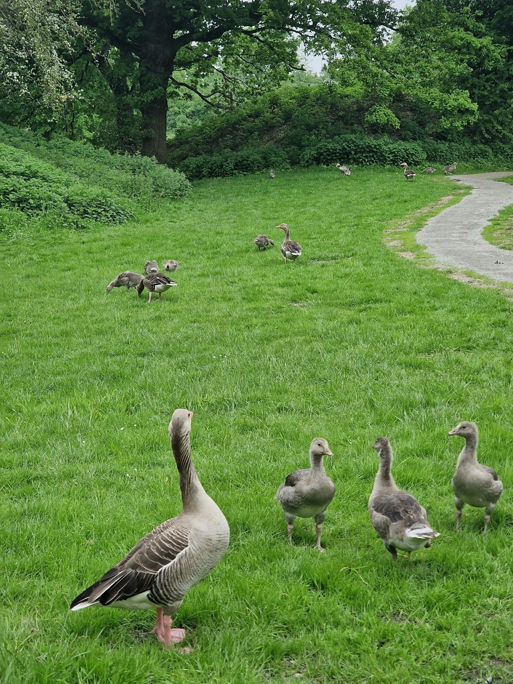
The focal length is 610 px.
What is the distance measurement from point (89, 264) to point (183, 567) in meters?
13.8

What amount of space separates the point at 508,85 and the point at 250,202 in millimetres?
21514

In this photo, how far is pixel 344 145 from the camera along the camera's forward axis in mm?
35406

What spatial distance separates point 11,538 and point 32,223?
16.6 m

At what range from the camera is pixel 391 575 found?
430cm

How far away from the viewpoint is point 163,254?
1689cm

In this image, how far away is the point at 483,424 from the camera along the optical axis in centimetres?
645

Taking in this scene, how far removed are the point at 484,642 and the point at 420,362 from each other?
5095 mm

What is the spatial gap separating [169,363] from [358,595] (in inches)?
220

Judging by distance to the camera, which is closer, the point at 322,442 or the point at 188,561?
the point at 188,561

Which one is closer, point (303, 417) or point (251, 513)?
point (251, 513)

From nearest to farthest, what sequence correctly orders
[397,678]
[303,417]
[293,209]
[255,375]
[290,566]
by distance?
[397,678]
[290,566]
[303,417]
[255,375]
[293,209]

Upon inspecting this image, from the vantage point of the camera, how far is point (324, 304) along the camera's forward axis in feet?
38.8

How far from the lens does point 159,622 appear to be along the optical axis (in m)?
3.63

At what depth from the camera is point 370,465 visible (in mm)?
5828

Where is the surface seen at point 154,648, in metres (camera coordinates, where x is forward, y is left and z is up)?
(3.54, 0.59, -1.78)

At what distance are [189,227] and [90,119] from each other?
19.8 meters

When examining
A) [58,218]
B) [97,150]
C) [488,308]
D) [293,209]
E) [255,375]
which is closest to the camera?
[255,375]

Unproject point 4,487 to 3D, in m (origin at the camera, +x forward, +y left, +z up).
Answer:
(5.83, 2.41, -1.39)

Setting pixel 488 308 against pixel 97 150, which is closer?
pixel 488 308

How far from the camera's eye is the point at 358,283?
1288cm

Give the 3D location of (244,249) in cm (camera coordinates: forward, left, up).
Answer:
(1723, 34, 261)

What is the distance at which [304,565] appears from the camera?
438cm
